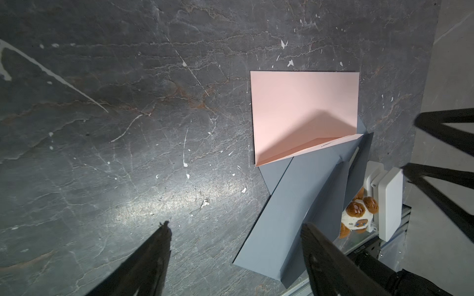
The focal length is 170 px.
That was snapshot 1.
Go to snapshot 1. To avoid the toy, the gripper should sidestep left.
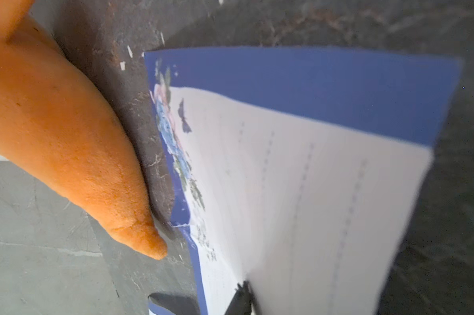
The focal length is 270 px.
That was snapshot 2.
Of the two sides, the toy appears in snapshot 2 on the left.
